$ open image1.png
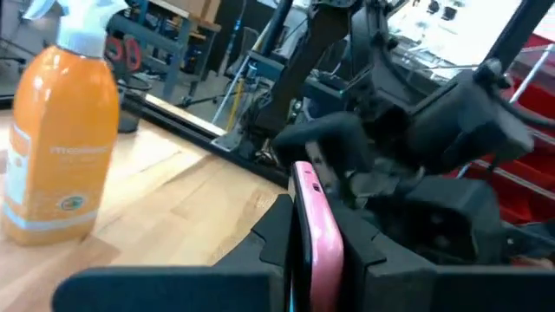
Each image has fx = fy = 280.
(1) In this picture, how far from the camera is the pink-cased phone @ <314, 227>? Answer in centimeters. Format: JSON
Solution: {"estimate_cm": 7.5}
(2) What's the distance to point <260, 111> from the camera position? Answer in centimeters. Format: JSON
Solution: {"estimate_cm": 59.9}
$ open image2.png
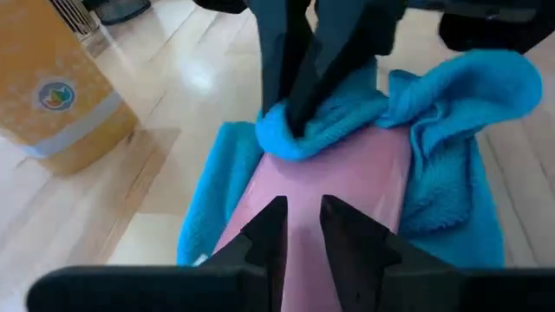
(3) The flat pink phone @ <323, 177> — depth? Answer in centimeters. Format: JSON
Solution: {"estimate_cm": 12.2}
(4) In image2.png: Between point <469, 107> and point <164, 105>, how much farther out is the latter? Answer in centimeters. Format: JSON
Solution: {"estimate_cm": 11.8}
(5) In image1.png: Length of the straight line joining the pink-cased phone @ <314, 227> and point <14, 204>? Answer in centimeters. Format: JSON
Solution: {"estimate_cm": 31.9}
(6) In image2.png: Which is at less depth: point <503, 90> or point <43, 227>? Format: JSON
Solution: {"estimate": "point <503, 90>"}
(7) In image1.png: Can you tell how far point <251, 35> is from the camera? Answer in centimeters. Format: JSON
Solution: {"estimate_cm": 403.1}
